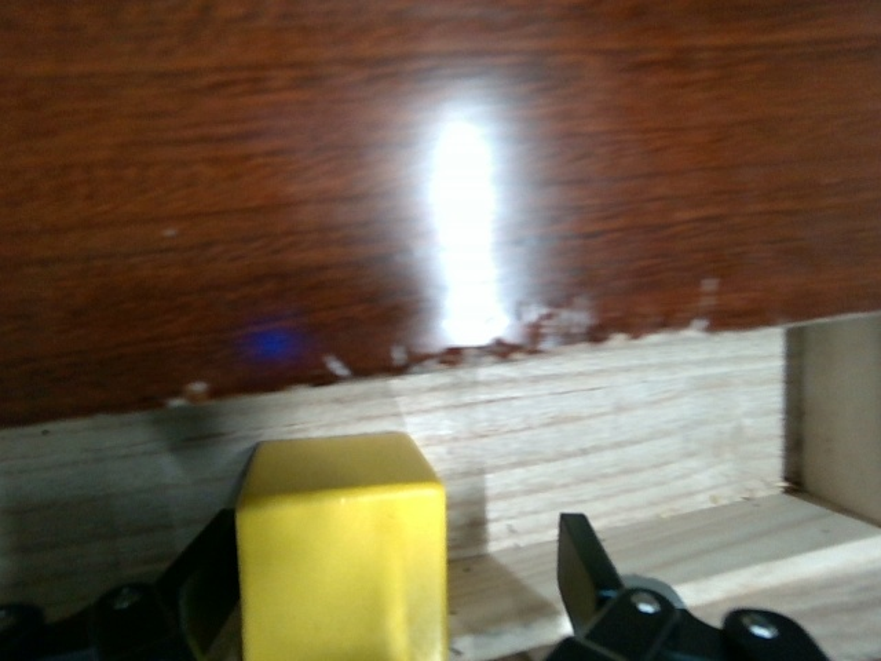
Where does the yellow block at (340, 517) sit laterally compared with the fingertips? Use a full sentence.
To be in line with the yellow block at (340, 517), the fingertips should slide 12 millimetres to the left.

